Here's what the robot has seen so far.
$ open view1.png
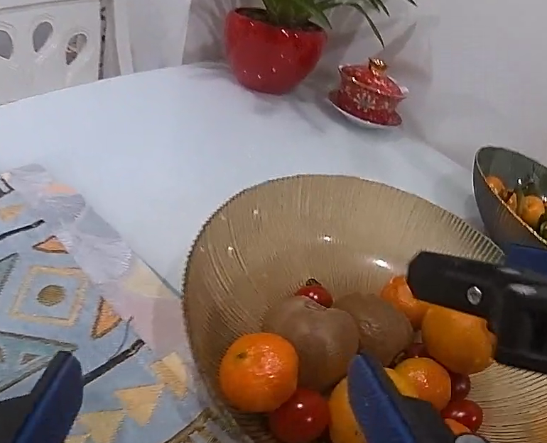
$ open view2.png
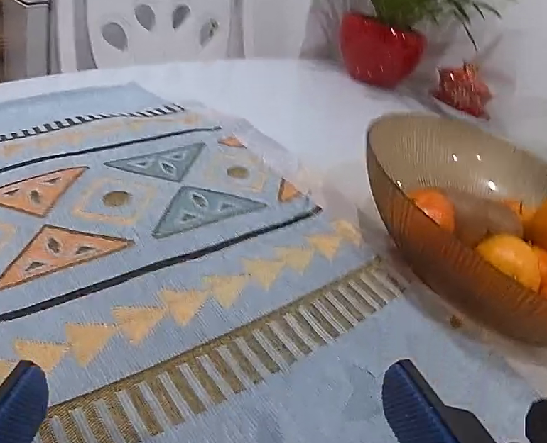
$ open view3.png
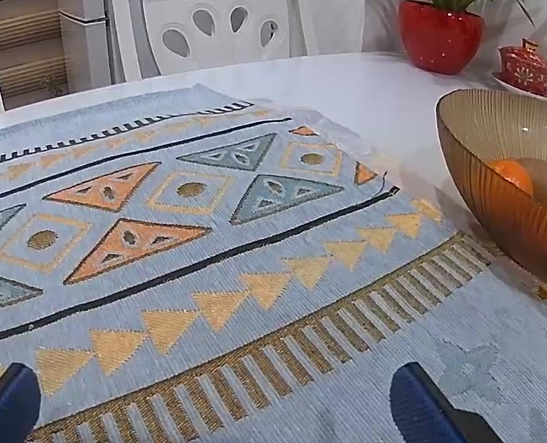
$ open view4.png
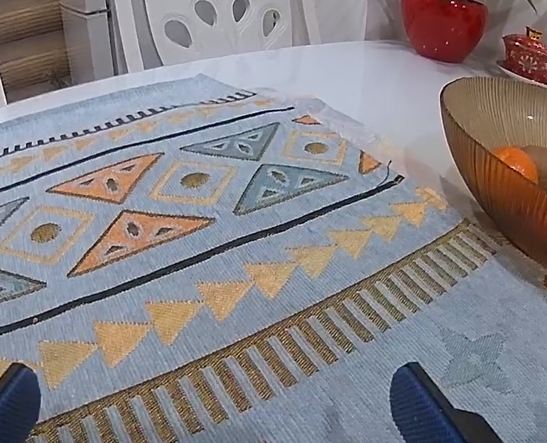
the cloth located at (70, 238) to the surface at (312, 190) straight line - 6.0 inches.
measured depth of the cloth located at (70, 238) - 9.3 inches.
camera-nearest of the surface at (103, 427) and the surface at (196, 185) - The surface at (103, 427).
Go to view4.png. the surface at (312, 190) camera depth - 11.2 inches.
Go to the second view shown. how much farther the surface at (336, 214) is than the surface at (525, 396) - 4.3 inches.
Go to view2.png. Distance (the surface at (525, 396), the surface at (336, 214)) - 7.2 inches.
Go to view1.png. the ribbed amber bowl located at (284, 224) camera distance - 12.8 inches.
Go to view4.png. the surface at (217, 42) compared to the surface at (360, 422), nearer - The surface at (360, 422).
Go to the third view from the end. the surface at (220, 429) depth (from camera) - 6.7 inches.
